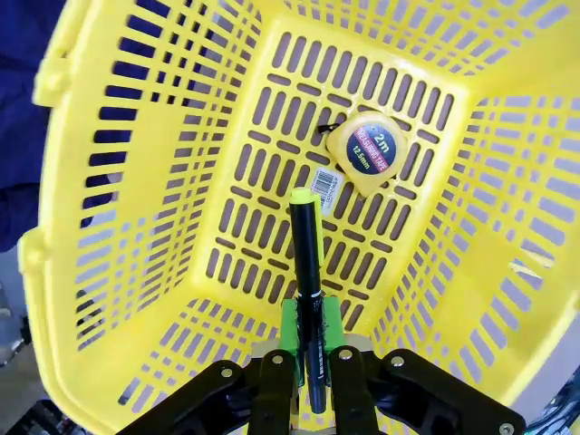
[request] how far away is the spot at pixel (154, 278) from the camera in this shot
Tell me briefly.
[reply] Roughly 0.255 m.
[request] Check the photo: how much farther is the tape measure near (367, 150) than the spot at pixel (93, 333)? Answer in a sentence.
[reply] Depth difference is 0.057 m.
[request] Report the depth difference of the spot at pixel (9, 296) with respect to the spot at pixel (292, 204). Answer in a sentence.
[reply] The spot at pixel (9, 296) sits 1.571 m further back.
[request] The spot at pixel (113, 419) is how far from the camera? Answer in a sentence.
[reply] It's about 0.176 m away.
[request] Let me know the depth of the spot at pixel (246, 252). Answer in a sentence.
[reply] It's about 0.315 m away.
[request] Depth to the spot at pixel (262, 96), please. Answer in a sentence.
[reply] I'd estimate 0.274 m.
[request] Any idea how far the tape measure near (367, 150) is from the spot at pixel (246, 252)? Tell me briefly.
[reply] Best guess: 0.149 m.
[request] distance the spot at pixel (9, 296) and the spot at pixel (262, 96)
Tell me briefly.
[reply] Somewhere around 2.533 m.
